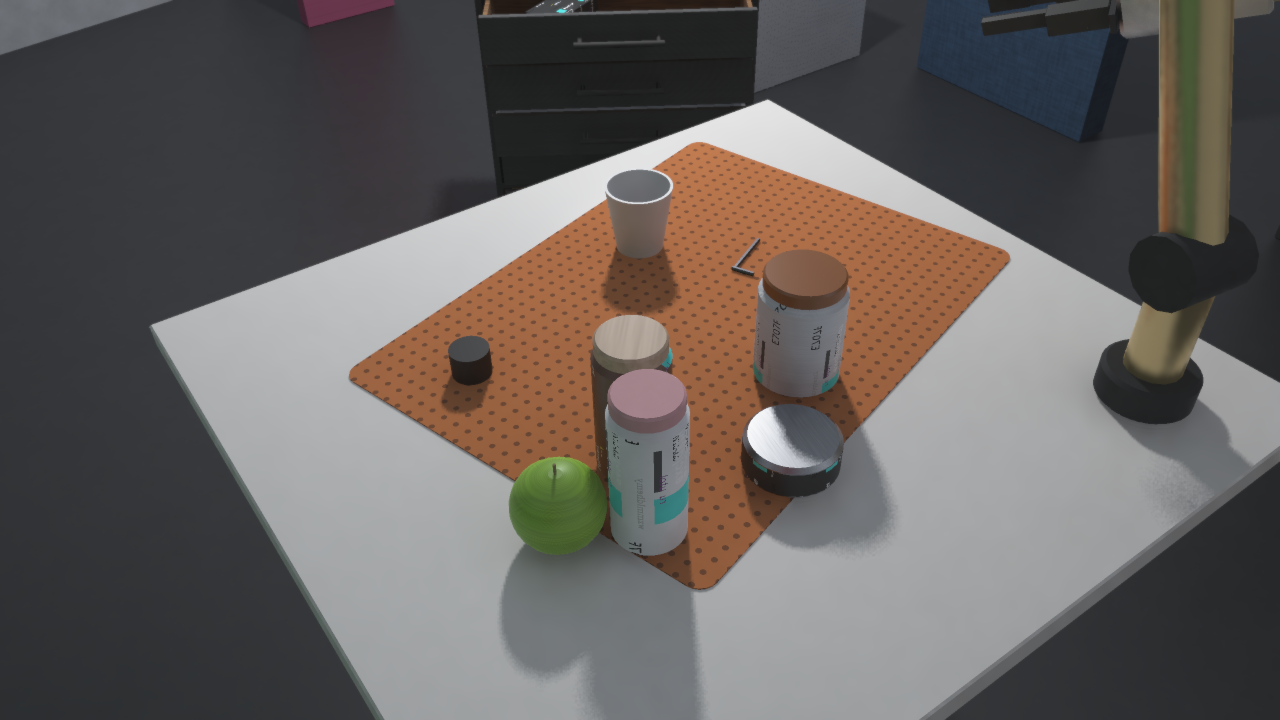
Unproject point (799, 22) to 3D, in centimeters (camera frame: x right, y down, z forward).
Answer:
(41.1, -87.0, 275.4)

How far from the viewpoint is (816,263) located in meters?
0.947

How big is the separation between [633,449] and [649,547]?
106 millimetres

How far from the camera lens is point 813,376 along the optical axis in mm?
963

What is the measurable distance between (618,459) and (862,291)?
0.435m

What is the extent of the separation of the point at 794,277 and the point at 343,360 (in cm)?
44.3

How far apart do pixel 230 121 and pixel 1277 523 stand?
2.453 metres

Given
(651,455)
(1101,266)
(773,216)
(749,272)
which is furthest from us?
(1101,266)

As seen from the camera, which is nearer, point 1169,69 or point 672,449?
point 672,449

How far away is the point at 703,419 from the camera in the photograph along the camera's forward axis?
3.169 ft

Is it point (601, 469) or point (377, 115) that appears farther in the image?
point (377, 115)

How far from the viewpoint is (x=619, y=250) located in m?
1.171

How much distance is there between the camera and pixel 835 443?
2.920ft

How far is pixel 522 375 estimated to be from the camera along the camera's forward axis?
101.7cm

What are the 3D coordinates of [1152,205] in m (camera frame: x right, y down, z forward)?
(1.128, -0.340, 2.350)

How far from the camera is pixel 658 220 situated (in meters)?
1.132

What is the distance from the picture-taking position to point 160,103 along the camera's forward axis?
2.810m
